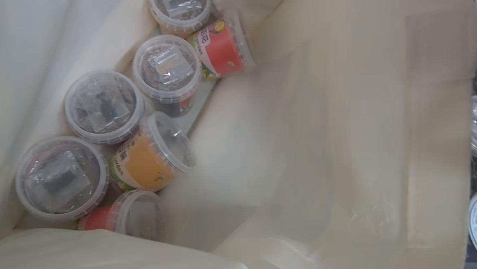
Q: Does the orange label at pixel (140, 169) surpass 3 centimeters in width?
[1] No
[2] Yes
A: 2
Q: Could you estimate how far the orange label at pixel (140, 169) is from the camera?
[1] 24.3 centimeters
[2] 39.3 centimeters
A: 1
